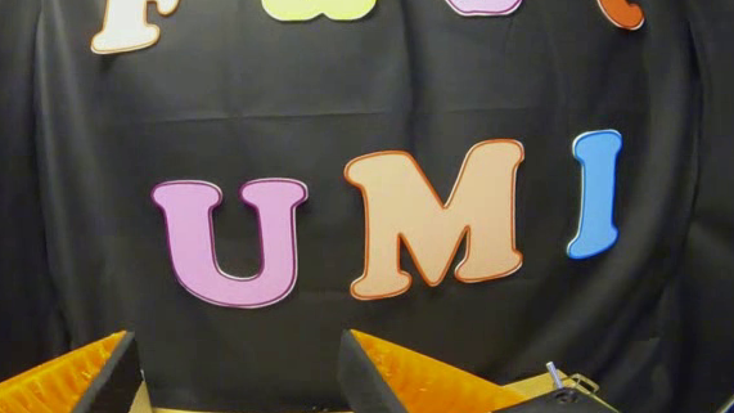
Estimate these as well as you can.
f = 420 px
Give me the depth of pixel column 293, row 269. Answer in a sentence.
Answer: In this image, the depth of pixel column 293, row 269 is roughly 84.6 cm.
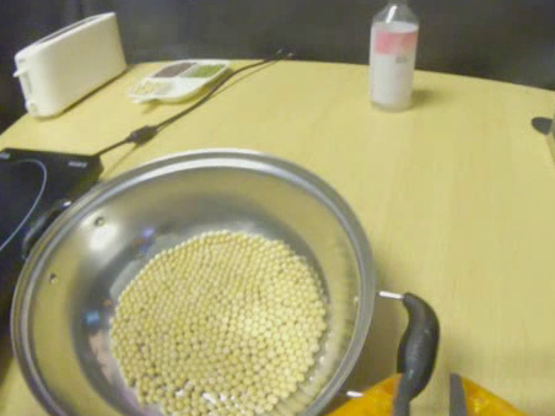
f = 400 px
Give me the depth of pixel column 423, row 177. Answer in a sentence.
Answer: In this image, the depth of pixel column 423, row 177 is roughly 40.5 cm.
